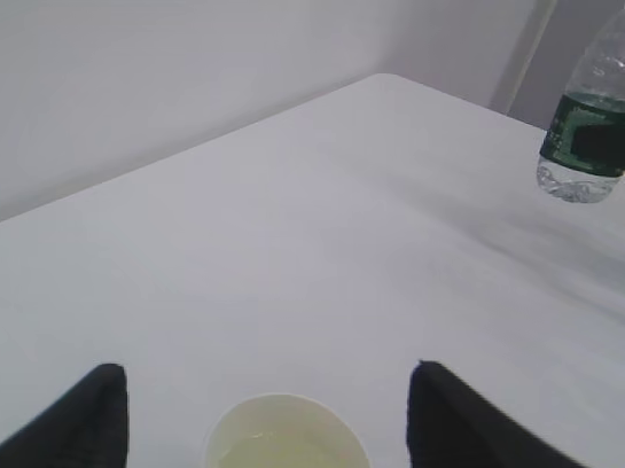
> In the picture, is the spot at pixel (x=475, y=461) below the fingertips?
yes
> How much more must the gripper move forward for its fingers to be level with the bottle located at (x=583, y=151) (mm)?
about 343 mm
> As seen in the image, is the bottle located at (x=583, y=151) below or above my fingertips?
above
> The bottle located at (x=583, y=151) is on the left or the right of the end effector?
right
